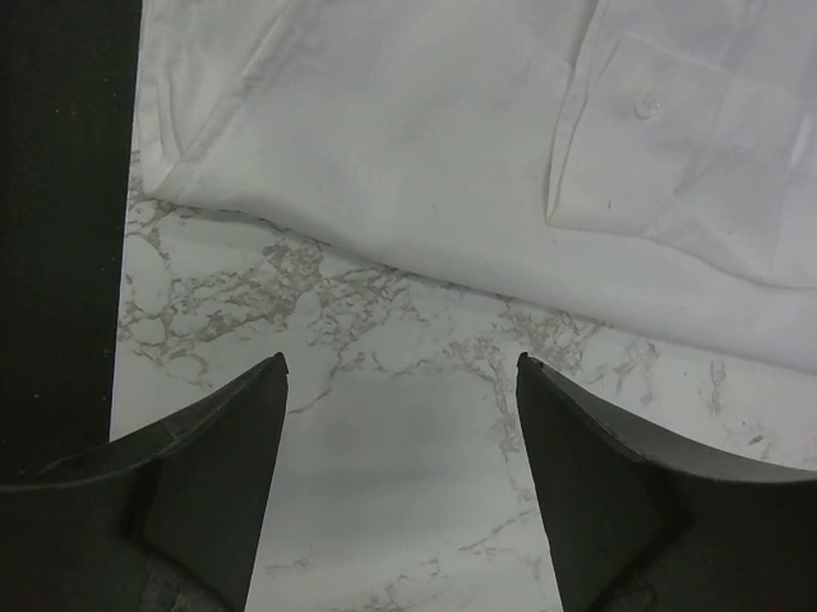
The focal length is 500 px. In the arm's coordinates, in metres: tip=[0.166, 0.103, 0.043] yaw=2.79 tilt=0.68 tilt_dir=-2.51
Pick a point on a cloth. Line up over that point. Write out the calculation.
Cloth: at (384, 128)
Spot straight below the gripper: (361, 339)
Gap right in the picture ≈ 0.009 m
Gap up in the picture ≈ 0.071 m
Picture right, in the arm's axes = (cos(yaw), sin(yaw)) = (cos(2.79), sin(2.79)) = (-0.939, 0.344)
Picture up, in the arm's axes = (-sin(yaw), cos(yaw)) = (-0.344, -0.939)
Move = gap right * picture right + gap up * picture up = 0.009 * (-0.939, 0.344) + 0.071 * (-0.344, -0.939) = (-0.033, -0.064) m
Goal = tip + move = (0.166, 0.103) + (-0.033, -0.064) = (0.133, 0.039) m
Distance to move = sqrt((-0.033)^2 + (-0.064)^2) = 0.072 m
Lined up already (within 0.02 m)? 0.072 >= 0.02, so no
